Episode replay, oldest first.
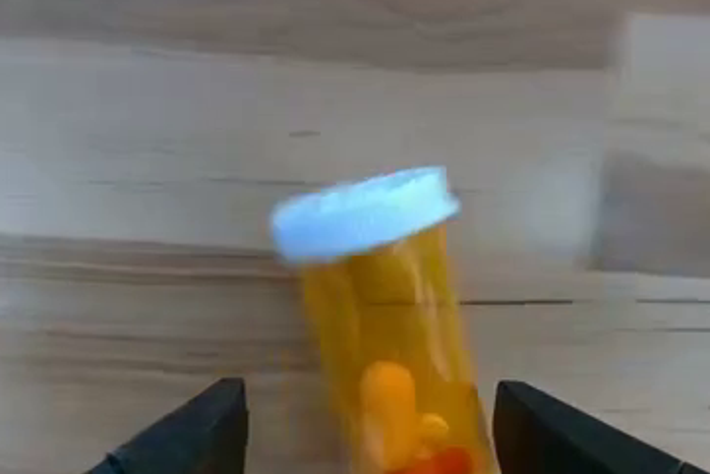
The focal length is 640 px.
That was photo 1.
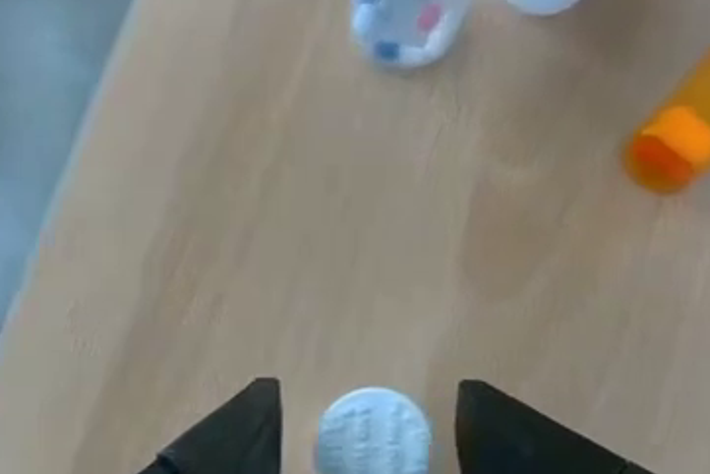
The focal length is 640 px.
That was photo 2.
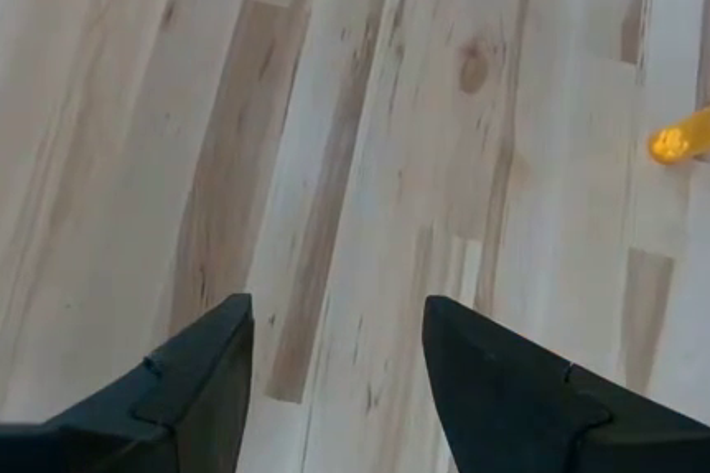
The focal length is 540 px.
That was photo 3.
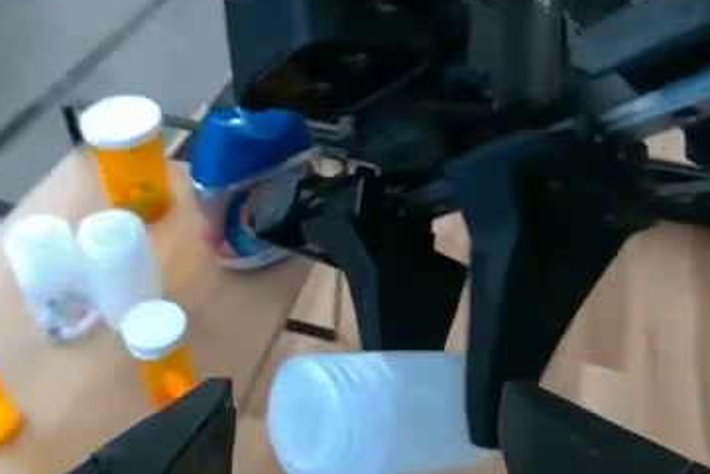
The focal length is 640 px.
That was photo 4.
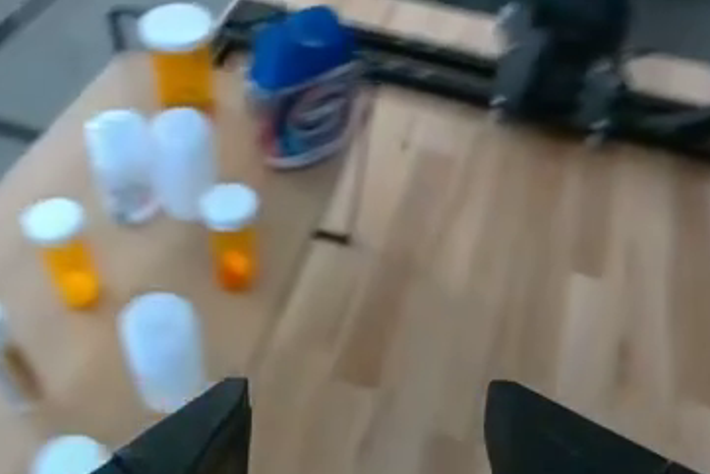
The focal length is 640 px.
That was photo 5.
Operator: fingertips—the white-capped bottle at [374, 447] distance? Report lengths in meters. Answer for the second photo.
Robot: 0.013 m
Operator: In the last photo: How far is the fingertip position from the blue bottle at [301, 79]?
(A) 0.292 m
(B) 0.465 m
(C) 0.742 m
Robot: A
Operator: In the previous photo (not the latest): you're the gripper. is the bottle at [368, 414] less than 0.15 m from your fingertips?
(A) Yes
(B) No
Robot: A
